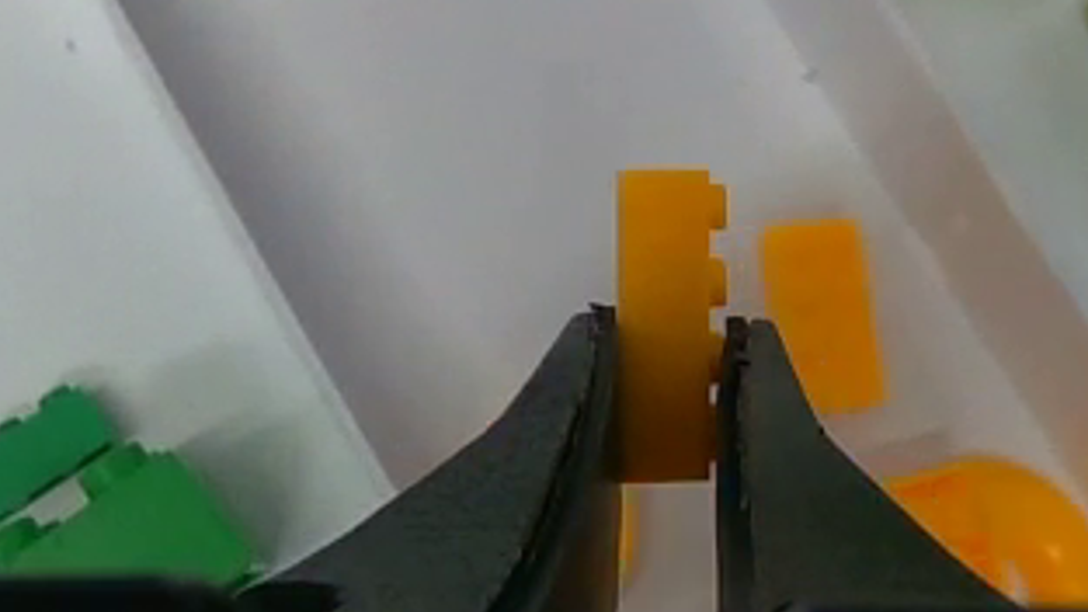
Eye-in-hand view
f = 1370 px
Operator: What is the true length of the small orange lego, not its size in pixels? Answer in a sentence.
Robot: I'd say 3.2 cm.
